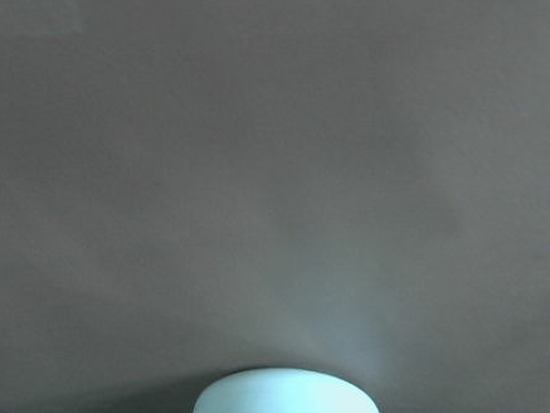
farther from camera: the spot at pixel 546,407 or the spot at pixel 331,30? the spot at pixel 546,407
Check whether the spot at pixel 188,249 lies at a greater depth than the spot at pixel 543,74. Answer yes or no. yes
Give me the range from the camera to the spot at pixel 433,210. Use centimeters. 11.8 cm
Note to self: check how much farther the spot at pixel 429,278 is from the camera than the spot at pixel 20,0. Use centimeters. 4.7 cm
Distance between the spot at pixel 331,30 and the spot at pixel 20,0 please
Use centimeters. 4.8 cm
